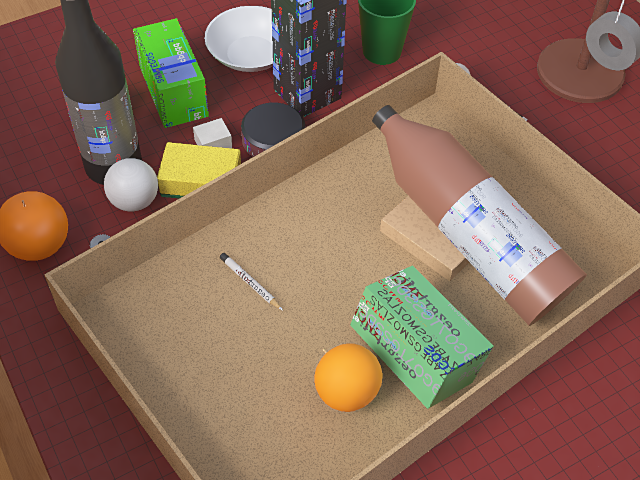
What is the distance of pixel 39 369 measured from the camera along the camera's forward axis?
1079 millimetres

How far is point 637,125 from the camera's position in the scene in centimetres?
131.8

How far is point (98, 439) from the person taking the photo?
103.0 centimetres

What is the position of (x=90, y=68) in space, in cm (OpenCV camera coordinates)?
(-26.1, -19.5, 108.1)

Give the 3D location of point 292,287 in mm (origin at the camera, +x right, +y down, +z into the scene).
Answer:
(-33, 57, 1146)

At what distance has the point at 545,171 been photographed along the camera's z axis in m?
1.229

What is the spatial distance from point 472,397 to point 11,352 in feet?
1.714

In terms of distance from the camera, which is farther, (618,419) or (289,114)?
(289,114)

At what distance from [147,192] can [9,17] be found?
1.790 metres

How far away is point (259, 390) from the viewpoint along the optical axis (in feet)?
3.493

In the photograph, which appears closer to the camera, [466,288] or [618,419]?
[618,419]

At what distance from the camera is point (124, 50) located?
54.65 inches

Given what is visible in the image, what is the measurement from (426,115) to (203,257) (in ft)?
1.244

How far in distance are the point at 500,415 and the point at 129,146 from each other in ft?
1.837

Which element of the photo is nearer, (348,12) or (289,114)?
(289,114)

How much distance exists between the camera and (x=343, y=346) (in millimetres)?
1024

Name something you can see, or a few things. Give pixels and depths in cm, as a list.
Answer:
- ball (130,184): 116.4 cm
- pen (249,280): 114.1 cm

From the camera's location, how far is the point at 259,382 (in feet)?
3.512
